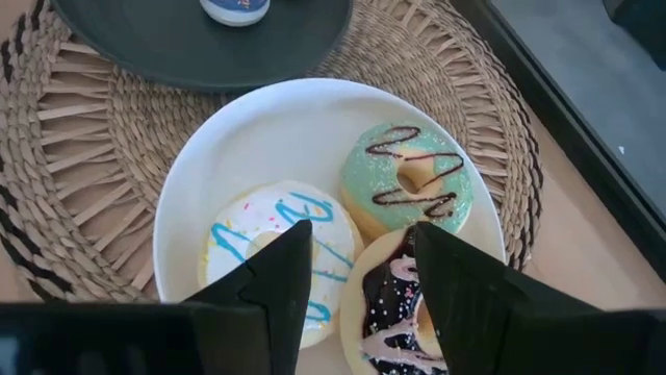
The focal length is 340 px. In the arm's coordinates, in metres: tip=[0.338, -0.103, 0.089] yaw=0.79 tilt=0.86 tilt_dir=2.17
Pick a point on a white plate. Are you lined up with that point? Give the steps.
White plate: at (281, 135)
Where the gripper would land if it went straight down: (329, 281)
Gap right in the picture ≈ -0.027 m
Gap up in the picture ≈ 0.094 m
Picture right, in the arm's axes = (cos(yaw), sin(yaw)) = (cos(0.79), sin(0.79)) = (0.704, 0.710)
Picture up, in the arm's axes = (-sin(yaw), cos(yaw)) = (-0.710, 0.704)
Move = gap right · picture right + gap up · picture up = -0.027 · (0.704, 0.710) + 0.094 · (-0.710, 0.704) = (-0.086, 0.047) m
New position = tip + move = (0.338, -0.103) + (-0.086, 0.047) = (0.252, -0.056) m
Length of the move = √((-0.086)² + 0.047²) = 0.098 m
Lined up (within 0.02 m)? 0.098 ≥ 0.02, so no
